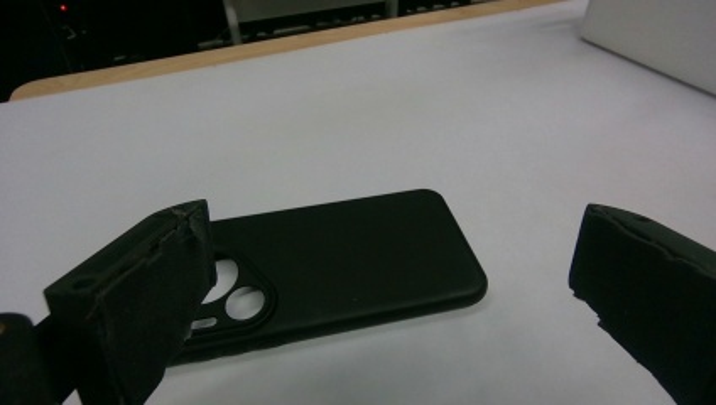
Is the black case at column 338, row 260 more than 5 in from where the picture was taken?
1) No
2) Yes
2)
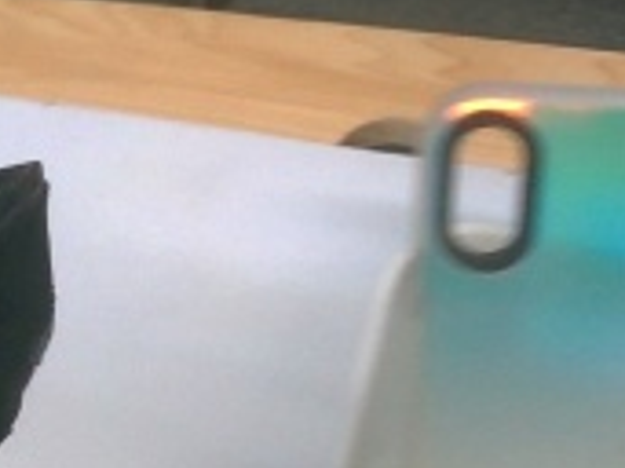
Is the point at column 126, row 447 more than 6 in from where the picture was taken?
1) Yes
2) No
1)
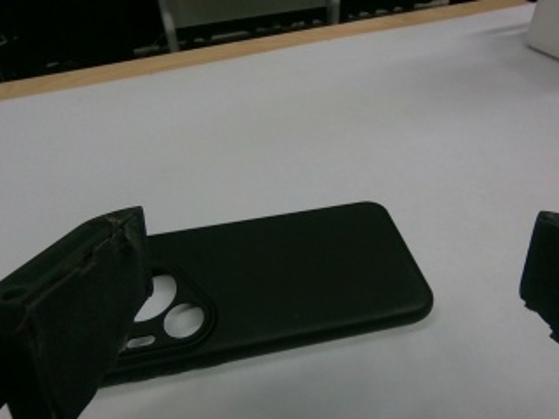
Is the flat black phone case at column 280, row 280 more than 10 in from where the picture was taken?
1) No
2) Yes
1)
